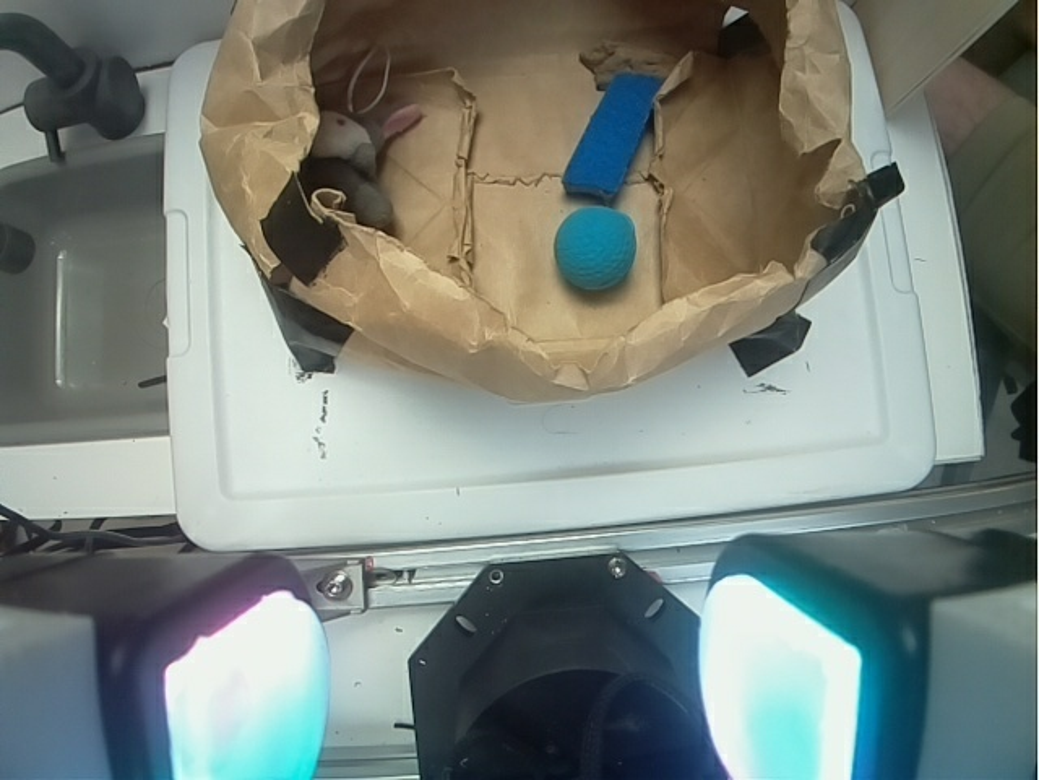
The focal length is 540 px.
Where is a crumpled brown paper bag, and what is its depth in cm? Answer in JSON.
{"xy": [487, 333], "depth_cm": 16.2}
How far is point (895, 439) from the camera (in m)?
0.27
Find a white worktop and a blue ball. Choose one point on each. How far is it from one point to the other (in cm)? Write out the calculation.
White worktop: pixel (536, 455), depth ~ 27.8 cm
Blue ball: pixel (594, 249), depth ~ 25.7 cm
Offset across the image ~ 10.5 cm
Depth offset = 27.8 - 25.7 = 2.1 cm
Distance = sqrt(offset across the image**2 + depth offset**2) = sqrt(10.5**2 + 2.1**2) = 10.7 cm
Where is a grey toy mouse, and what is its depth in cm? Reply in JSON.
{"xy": [351, 163], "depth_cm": 25.8}
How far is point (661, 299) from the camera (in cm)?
28.0
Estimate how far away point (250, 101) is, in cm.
19.4
